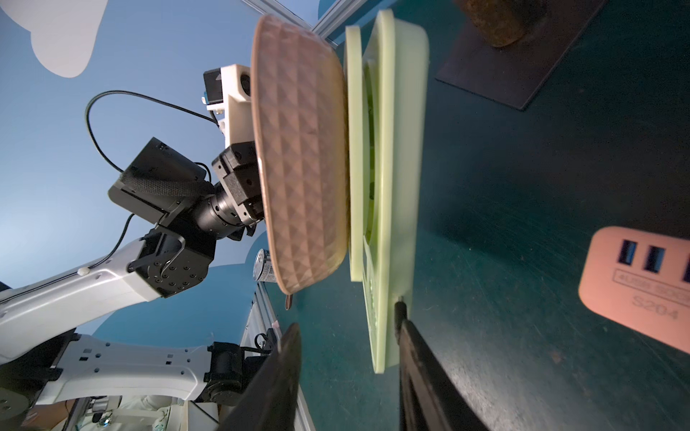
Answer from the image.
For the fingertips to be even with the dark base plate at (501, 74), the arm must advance 22.3 cm.
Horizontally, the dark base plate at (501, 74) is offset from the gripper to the right.
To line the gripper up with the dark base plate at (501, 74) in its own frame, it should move 16.3 cm to the right and 8.6 cm up.
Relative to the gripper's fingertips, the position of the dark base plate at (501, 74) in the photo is higher.
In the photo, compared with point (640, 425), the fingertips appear higher.
